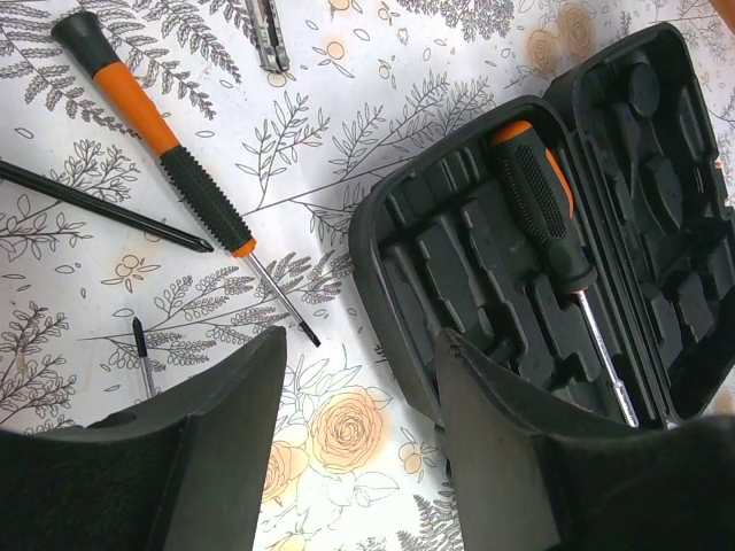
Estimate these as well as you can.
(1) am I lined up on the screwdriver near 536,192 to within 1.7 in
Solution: No
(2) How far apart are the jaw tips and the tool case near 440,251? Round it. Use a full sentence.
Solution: The distance separating the tool case from the fingertips is 3 in.
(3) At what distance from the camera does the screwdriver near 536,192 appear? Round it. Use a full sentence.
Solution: The distance between the camera and the screwdriver near 536,192 comes out to 9 in.
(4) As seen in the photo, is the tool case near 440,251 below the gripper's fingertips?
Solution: No.
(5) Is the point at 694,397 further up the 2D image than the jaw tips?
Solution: No.
